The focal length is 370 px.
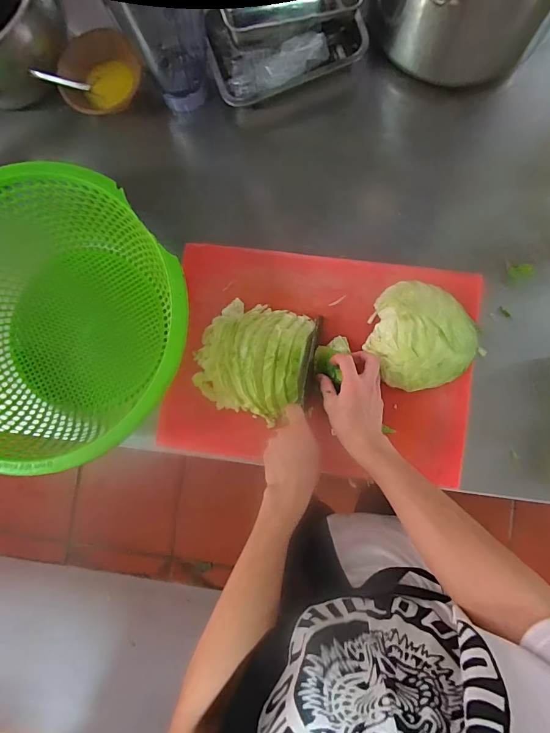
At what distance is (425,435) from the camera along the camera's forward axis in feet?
2.000

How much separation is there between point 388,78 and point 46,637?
5.614 ft

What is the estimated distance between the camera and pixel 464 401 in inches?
23.54

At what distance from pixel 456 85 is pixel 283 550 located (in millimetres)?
833

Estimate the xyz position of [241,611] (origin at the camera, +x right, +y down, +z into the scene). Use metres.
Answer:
(-0.035, 0.258, 0.392)

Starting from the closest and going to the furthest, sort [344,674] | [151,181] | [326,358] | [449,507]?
[344,674] < [449,507] < [326,358] < [151,181]

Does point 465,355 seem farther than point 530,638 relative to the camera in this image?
Yes

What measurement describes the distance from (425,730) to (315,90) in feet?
3.020

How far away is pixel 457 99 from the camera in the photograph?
2.306ft

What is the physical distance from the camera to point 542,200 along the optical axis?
63.5cm

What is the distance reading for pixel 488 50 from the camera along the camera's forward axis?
0.618 metres

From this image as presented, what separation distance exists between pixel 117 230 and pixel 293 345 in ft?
1.227

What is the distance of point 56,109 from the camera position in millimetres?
771

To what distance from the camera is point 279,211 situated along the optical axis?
66.5 cm

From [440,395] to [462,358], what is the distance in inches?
3.33

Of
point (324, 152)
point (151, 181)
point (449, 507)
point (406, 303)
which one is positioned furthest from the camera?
point (324, 152)

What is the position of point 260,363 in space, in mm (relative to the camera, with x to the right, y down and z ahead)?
(-22, -4, 564)

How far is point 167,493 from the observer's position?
1.570m

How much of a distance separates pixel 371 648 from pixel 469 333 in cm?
40.8

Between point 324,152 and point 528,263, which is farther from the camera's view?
point 324,152

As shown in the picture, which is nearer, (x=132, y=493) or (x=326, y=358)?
(x=326, y=358)

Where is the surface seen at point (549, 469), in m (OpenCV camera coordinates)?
(0.476, 0.178, 0.644)

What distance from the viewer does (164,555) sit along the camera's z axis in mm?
1582
